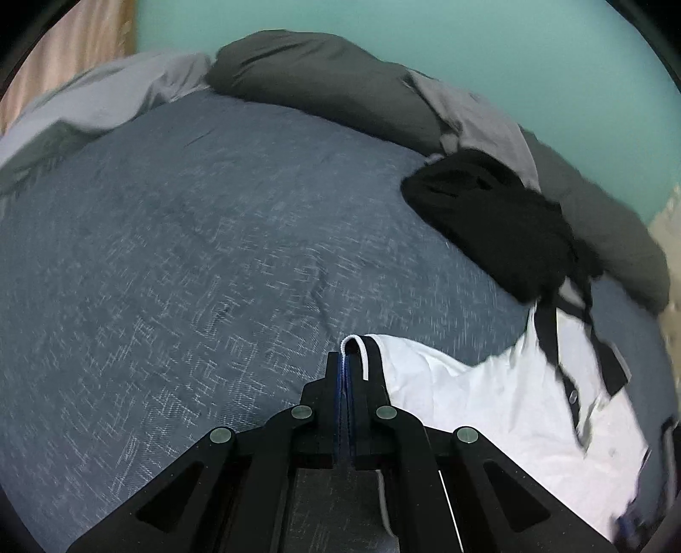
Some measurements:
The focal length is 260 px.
Query: Can you tell me whether the light grey cloth at pixel 481,119 or the blue bed cover at pixel 191,264 is closer to the camera?
Result: The blue bed cover
Query: Depth estimate for the shirt at pixel 489,403, please. Answer in meters. Roughly is fine.
Result: Approximately 0.19 m
Query: Is point 260,125 nearer to the camera than point 516,295, or the other way round?
Result: Point 516,295
Query: What distance is point 542,203 from the camera at? Answer in meters. Roughly is fine.
Result: Approximately 0.37 m
Query: Which has more distance from the camera: point 141,275 or point 486,233?
Result: Point 486,233
